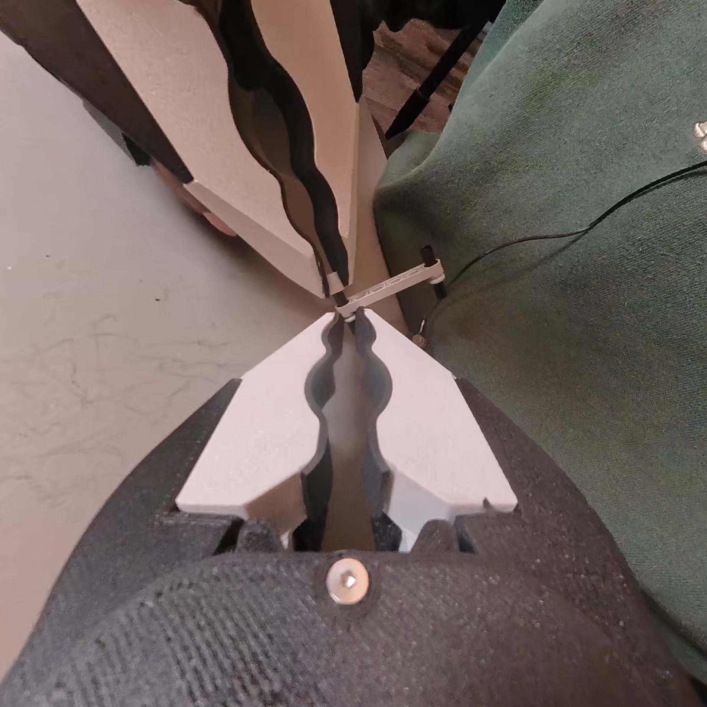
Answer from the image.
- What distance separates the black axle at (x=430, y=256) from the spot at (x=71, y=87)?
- 0.118 m
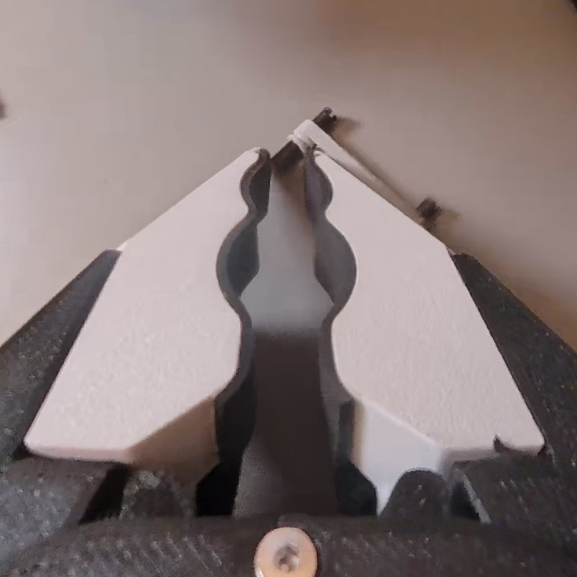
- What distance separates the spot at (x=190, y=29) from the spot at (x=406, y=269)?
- 0.118 m
